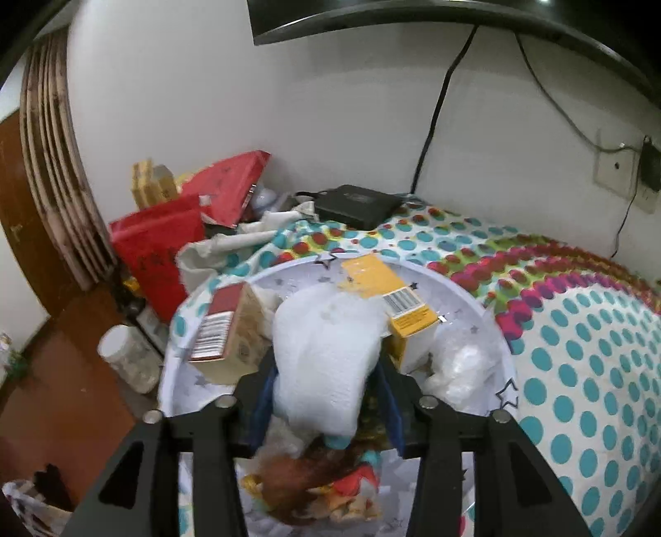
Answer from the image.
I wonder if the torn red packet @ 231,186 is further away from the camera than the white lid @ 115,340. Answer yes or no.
Yes.
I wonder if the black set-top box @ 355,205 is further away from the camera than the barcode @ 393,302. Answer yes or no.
Yes.
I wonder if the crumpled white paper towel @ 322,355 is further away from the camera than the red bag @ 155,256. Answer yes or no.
No.
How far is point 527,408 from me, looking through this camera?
It's 12.6 cm away.
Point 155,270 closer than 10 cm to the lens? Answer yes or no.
No.
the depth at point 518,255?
It's roughly 26.4 cm from the lens.
